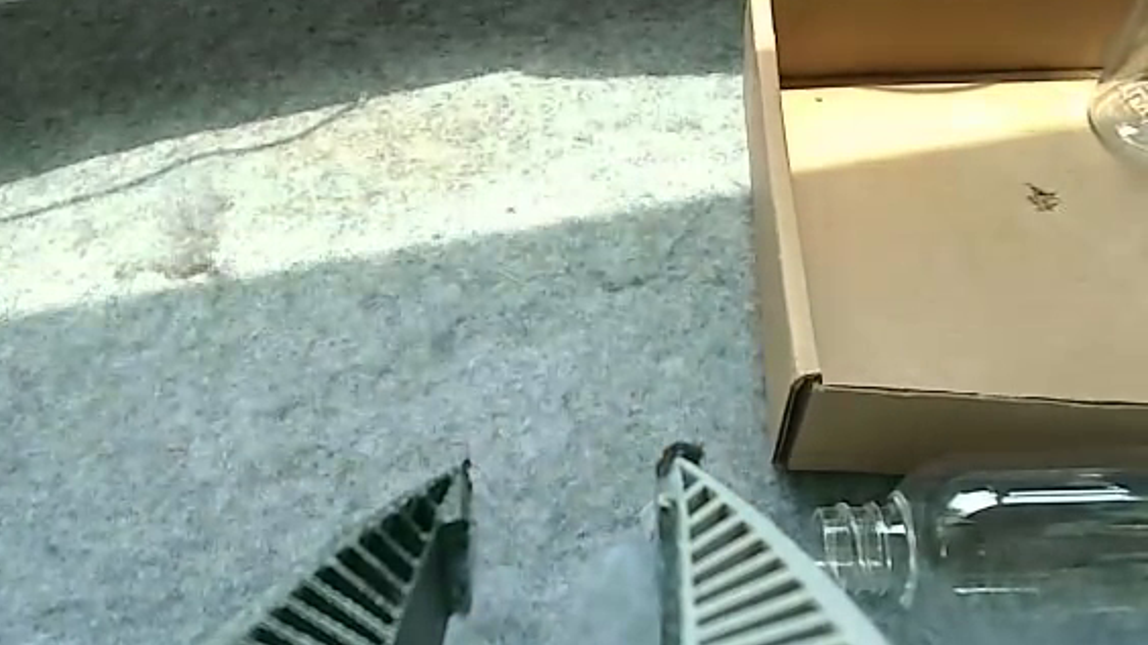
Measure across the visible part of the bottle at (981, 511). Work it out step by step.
Physical size ~ 2.8 cm
Edges: (981, 458), (981, 595)
Size in pixels = 595 - 458 = 137 px
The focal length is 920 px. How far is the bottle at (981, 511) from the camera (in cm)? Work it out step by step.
Distance from the camera = focal length * physical size / size in pixels = 920 * 2.8 / 137 = 18.8 cm
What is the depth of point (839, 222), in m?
0.270
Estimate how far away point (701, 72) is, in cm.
31.8
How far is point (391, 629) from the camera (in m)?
0.102
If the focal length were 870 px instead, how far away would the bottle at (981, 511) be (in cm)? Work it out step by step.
Distance from the camera = focal length * physical size / size in pixels = 870 * 2.8 / 137 = 17.8 cm
